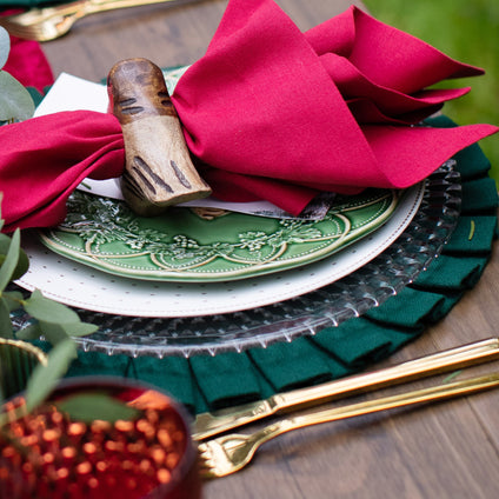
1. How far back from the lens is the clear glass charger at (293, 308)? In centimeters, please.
122.1 cm.
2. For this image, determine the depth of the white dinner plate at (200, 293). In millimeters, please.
1234 mm.
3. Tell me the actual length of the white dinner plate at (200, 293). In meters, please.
0.259 m.
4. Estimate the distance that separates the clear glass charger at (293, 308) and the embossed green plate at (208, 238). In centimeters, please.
8.2 cm.
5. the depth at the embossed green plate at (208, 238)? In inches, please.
50.1 in.
